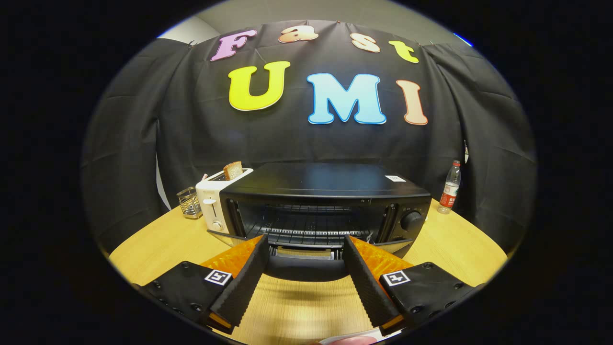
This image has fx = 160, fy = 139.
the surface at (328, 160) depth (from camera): 26.3 inches
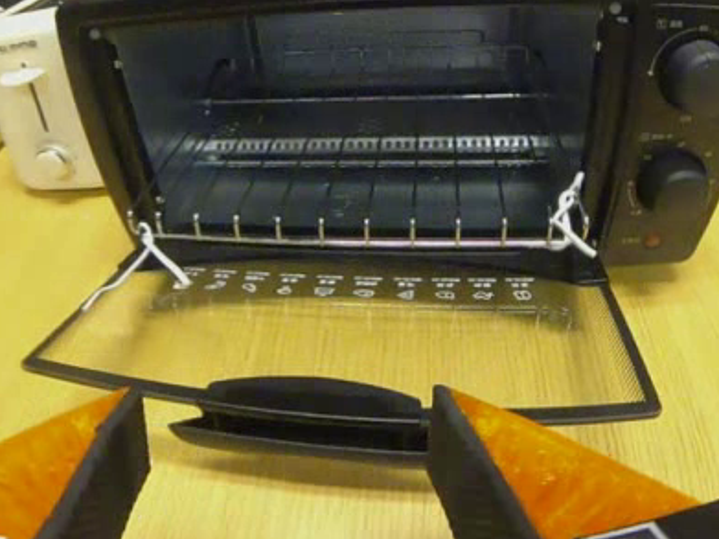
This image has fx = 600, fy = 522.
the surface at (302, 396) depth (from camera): 9.3 inches
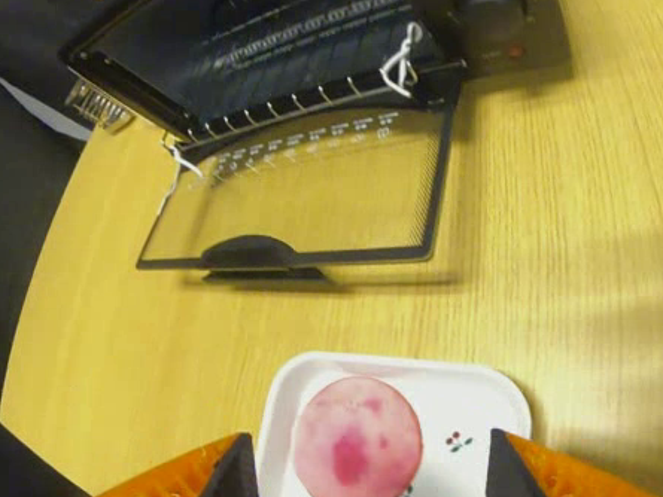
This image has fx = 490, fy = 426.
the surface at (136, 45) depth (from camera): 14.2 inches
